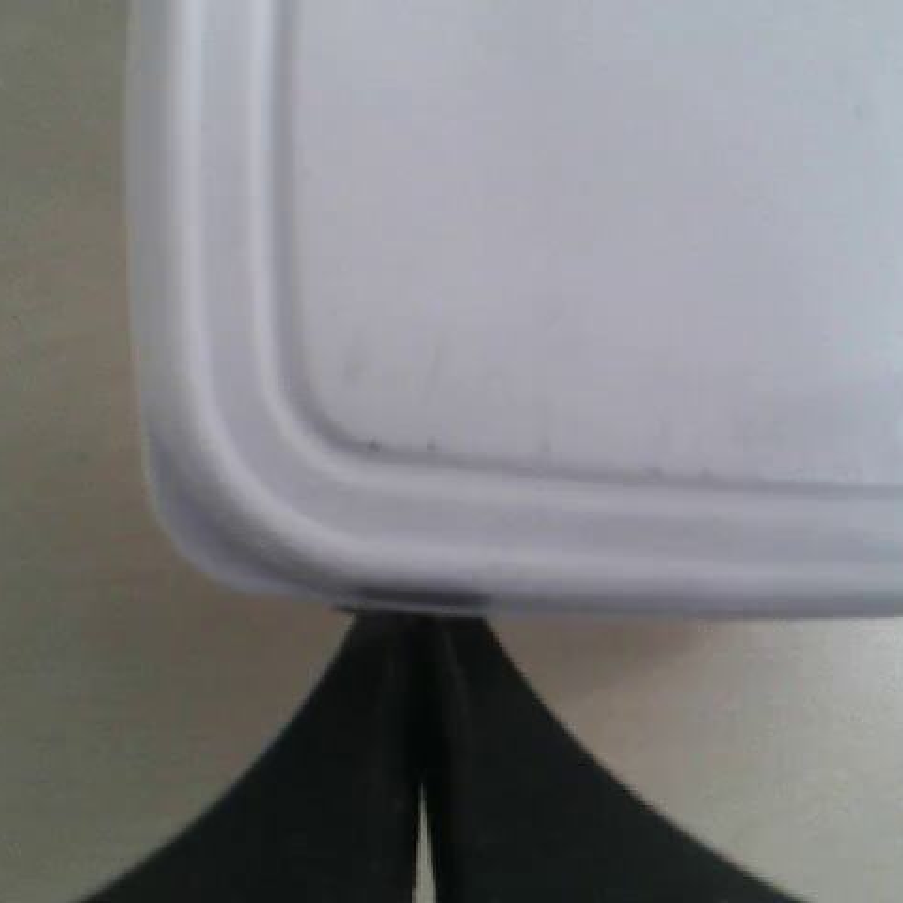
[INFO] range to the white container located at (621, 245): 18 centimeters
[INFO] the white container located at (621, 245) vertical offset from gripper line, gripper frame: up: 4 centimeters
[INFO] left or right from the gripper to the white container located at (621, 245): right
